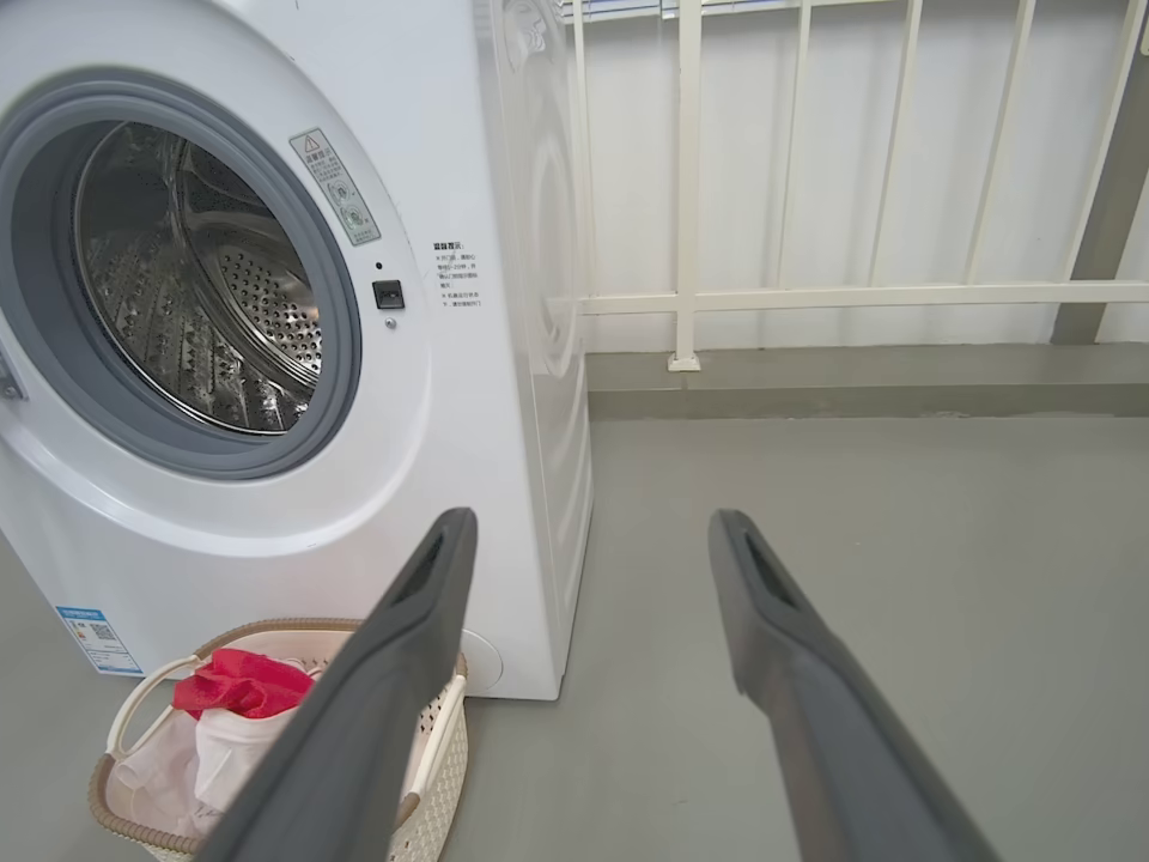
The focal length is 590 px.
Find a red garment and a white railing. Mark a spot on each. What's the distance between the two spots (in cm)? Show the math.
Red garment: pixel (247, 684), depth ≈ 48.2 cm
White railing: pixel (684, 297), depth ≈ 130.6 cm
Offset in the image plane ≈ 77.2 cm
Depth offset = 130.6 − 48.2 = 82.4 cm
Straight-line distance = √(offset in the image plane² + depth offset²) = √(77.2² + 82.4²) = 112.9 cm
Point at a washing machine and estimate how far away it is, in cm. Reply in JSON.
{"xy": [199, 271], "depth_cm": 82.2}
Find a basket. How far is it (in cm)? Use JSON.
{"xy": [284, 638], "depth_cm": 61.5}
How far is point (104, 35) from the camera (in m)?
0.38
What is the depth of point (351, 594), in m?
0.59
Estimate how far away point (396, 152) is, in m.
0.39
